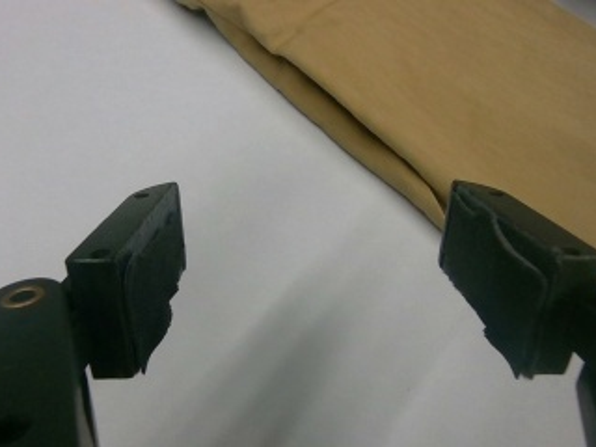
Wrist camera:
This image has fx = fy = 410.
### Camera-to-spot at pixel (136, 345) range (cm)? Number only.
7.5

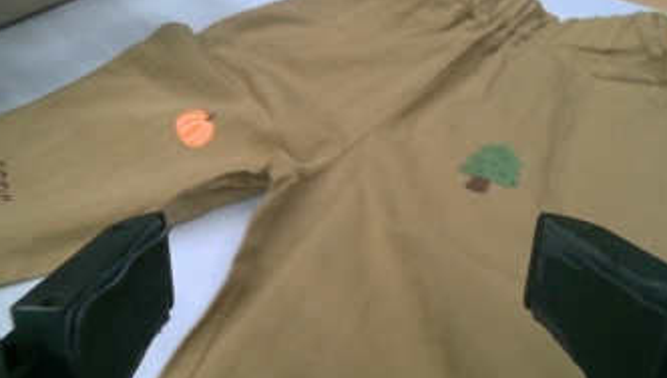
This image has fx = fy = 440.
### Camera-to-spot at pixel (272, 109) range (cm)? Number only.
28.3

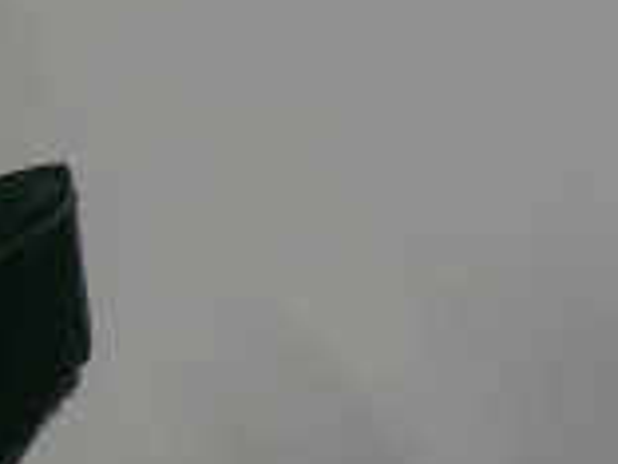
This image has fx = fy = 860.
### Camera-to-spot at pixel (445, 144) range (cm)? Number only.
19.6

